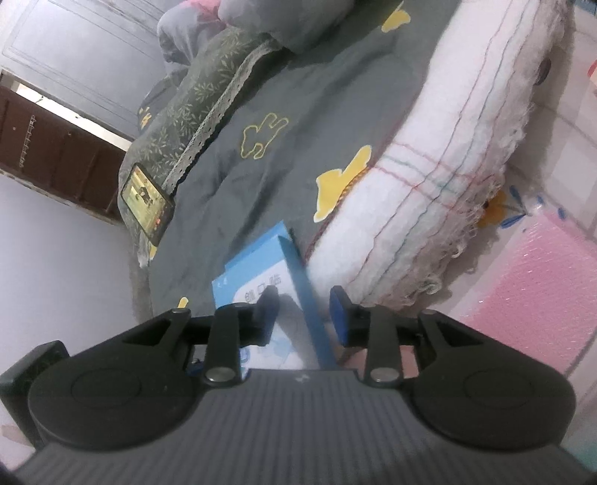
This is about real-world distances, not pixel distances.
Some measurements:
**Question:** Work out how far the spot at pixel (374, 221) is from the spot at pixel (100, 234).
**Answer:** 271.0 cm.

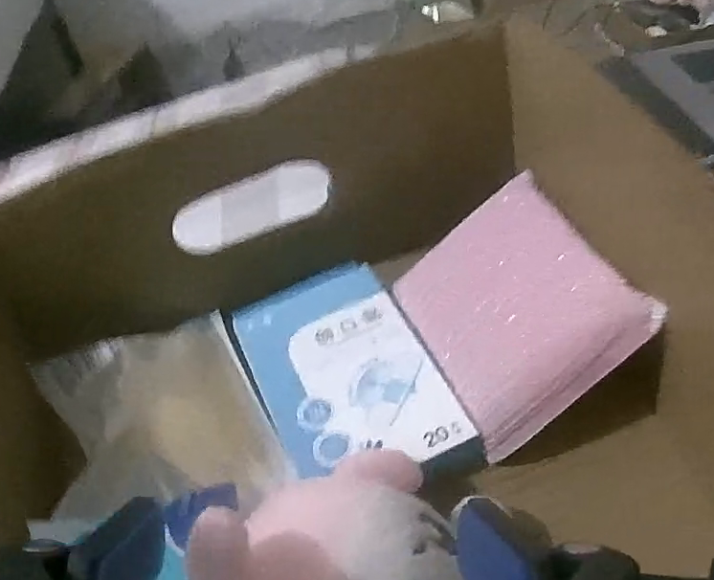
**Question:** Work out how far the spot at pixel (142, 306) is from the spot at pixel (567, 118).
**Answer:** 21.8 cm.

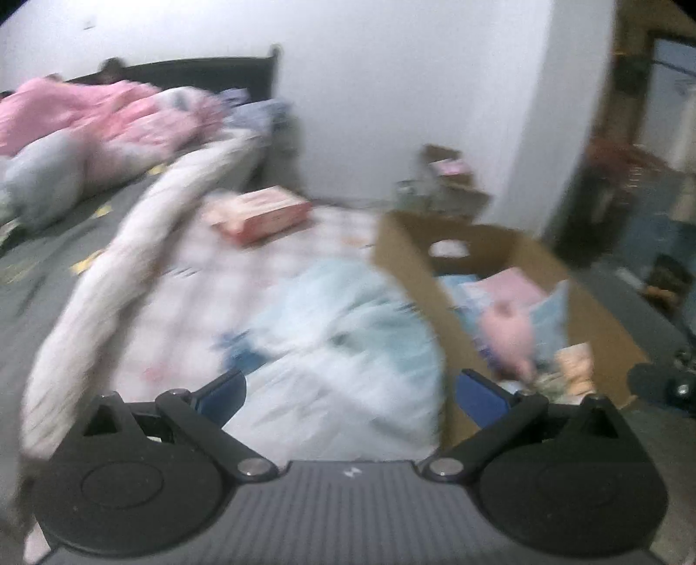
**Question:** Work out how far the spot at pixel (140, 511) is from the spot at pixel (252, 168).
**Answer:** 165.0 cm.

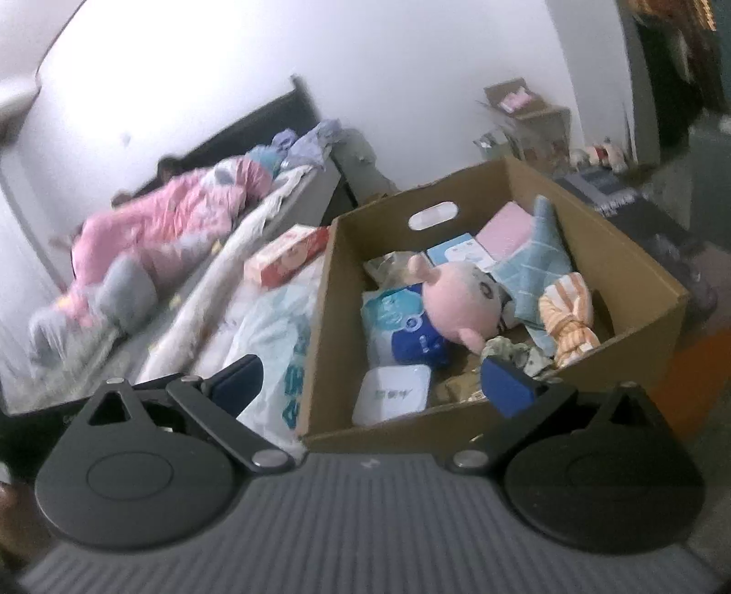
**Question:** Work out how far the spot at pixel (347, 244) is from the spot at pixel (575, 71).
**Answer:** 143.8 cm.

